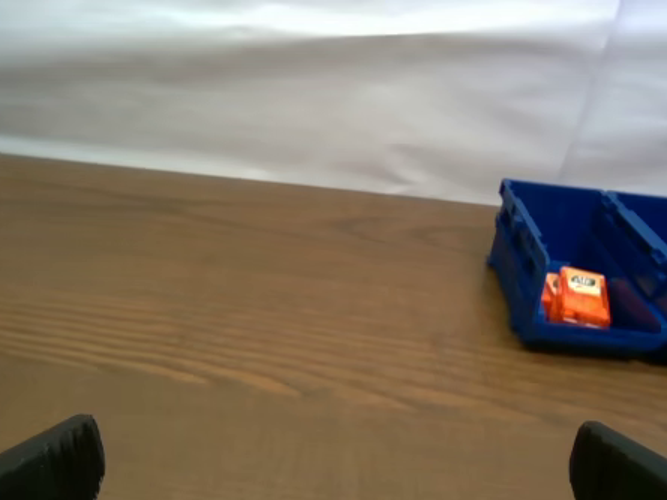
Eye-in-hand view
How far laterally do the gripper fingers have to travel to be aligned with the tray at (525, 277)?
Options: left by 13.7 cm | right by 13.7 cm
right by 13.7 cm

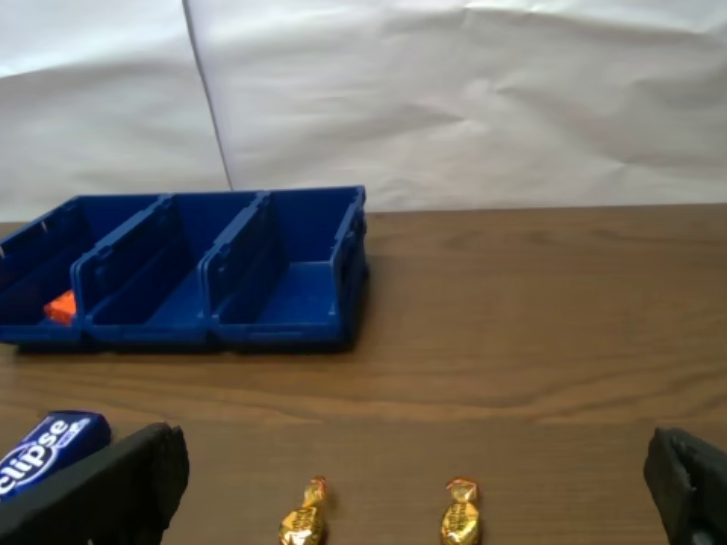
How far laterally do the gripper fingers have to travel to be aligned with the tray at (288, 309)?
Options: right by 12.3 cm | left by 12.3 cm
left by 12.3 cm

